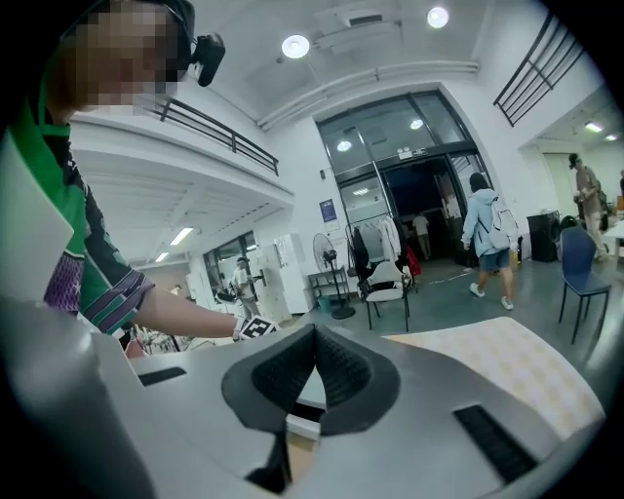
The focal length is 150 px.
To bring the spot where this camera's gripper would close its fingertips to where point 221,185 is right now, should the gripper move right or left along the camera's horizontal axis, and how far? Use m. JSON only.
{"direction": "left", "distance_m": 2.683}

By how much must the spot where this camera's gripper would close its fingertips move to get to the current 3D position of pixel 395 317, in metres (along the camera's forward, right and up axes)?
(4.136, 2.859, -2.099)

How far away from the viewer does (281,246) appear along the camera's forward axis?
782.1 centimetres

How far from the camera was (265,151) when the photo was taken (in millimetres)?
7120

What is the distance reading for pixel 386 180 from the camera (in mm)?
6609

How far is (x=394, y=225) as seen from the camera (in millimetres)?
5187

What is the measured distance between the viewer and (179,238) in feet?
23.560

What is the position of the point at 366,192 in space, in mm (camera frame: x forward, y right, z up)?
(7095, 2968, 3164)

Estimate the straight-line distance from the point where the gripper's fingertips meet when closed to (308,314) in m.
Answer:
7.533

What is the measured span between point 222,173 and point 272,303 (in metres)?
6.980

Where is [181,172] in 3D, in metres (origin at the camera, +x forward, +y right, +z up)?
(2.615, -3.086, 1.929)

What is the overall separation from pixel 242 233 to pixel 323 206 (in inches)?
237.38

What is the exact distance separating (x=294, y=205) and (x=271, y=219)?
1.791 meters

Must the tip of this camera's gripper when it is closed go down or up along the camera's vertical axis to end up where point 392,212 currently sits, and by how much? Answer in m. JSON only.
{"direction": "up", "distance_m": 2.006}

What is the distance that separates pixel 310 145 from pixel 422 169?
6663 mm

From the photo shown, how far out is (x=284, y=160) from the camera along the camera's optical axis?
811.6 centimetres

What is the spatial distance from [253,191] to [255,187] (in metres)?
0.201

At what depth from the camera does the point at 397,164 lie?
6386 mm

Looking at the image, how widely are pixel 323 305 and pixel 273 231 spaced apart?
16.918ft

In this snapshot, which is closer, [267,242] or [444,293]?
[444,293]

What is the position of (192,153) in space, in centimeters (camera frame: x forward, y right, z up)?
(265.2, -290.8, 247.0)

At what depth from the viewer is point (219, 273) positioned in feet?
36.993

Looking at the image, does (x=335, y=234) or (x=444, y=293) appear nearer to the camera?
(x=444, y=293)

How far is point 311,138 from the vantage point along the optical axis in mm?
7406
